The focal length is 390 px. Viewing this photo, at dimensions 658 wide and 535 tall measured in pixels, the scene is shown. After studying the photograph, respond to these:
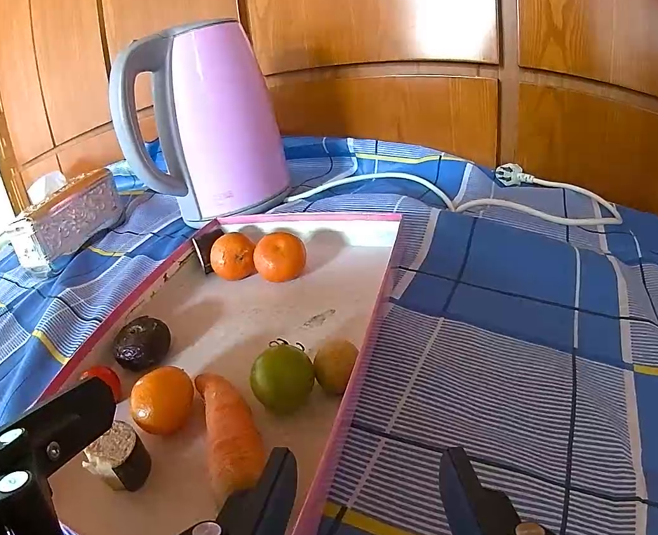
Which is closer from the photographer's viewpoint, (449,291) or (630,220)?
(449,291)

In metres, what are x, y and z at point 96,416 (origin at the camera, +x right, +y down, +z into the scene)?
(-0.076, 0.042, 0.102)

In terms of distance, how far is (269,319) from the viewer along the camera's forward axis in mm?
268

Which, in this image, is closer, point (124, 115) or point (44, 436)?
point (44, 436)

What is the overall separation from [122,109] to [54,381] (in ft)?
0.865

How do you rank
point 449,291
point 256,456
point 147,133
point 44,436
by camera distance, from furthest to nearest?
point 147,133 → point 449,291 → point 256,456 → point 44,436

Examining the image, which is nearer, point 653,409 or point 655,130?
point 653,409

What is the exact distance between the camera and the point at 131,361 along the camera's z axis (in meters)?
0.228

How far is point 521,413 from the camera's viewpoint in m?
0.179

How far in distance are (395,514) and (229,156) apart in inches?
14.95

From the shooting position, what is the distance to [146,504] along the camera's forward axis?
0.151m

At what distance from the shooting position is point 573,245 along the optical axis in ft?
1.011

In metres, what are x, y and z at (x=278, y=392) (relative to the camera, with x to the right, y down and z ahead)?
(-0.025, 0.060, 0.181)

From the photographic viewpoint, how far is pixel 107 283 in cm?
38.9

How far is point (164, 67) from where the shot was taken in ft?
1.159

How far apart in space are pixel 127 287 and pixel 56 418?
0.962ft

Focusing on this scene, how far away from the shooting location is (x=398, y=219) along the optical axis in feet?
1.048

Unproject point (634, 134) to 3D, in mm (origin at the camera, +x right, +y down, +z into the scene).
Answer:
(376, -198, 368)

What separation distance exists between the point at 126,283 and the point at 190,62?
9.34 inches

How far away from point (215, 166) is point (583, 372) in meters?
0.392

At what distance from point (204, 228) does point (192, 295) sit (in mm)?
79

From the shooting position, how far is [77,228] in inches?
19.42

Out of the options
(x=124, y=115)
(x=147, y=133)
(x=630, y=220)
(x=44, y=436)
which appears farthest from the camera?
(x=147, y=133)
